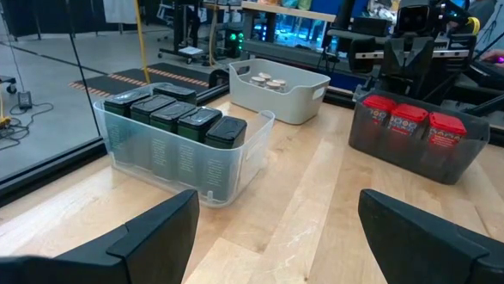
depth from camera for the white bin at <305, 97>
Give it in mm.
528 mm.
Measured only along the gripper's pointing direction, how far away from the fingertips is the dark bin at <455, 158> (mm)?
287 mm.
lateral delta fingertips to the dark bin at <455, 158>
Give it in mm.
291 mm to the right.
right of the claw: the white bin at <305, 97>? (yes/no)
Yes.
